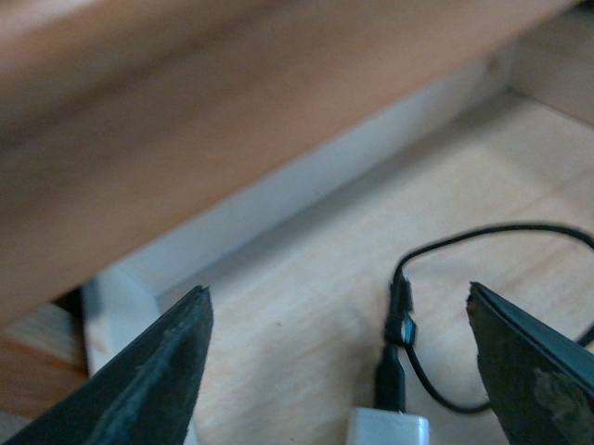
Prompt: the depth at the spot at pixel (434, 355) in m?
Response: I'd estimate 0.213m.

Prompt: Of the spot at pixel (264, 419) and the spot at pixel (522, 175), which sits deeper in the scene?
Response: Probably the spot at pixel (522, 175).

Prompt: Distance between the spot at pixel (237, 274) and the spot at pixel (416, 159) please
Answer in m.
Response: Best guess: 0.173m.

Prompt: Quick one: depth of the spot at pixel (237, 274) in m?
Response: About 0.267m from the camera.

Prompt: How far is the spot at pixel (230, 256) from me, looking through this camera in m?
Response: The depth is 0.274m.

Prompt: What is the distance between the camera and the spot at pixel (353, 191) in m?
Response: That's 0.296m.

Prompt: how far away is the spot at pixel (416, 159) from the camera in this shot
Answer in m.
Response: That's 0.307m.

